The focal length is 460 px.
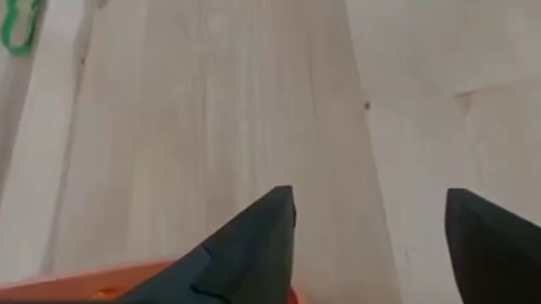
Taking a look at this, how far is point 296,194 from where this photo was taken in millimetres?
234

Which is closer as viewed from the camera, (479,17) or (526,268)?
(526,268)

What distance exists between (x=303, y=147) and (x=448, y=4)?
11.7 centimetres

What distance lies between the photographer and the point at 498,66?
0.723ft

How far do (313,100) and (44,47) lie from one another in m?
0.23

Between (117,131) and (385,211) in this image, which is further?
(117,131)

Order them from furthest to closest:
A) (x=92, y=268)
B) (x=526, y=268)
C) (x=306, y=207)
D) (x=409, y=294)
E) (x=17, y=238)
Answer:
(x=17, y=238) → (x=92, y=268) → (x=306, y=207) → (x=409, y=294) → (x=526, y=268)

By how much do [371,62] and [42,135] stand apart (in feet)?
0.72

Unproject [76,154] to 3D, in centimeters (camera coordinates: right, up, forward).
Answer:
(-11.9, -0.1, 30.2)

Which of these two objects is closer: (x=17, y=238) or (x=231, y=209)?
(x=231, y=209)

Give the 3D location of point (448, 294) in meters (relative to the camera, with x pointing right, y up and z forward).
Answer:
(0.075, -0.060, 0.188)

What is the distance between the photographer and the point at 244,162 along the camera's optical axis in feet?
0.83

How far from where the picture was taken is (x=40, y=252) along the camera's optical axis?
0.28 metres

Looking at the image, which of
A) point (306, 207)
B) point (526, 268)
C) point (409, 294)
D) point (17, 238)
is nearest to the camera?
point (526, 268)

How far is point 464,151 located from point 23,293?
0.663 feet

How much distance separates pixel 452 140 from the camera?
0.701 feet

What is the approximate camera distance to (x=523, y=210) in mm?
189

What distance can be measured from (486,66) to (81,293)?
0.21 metres

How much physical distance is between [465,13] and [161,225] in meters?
0.20

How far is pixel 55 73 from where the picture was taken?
0.34m

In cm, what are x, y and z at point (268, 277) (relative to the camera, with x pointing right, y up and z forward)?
(0.0, -2.2, 8.2)

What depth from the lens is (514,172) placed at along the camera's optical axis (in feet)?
0.64

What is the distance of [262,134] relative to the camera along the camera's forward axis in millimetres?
256
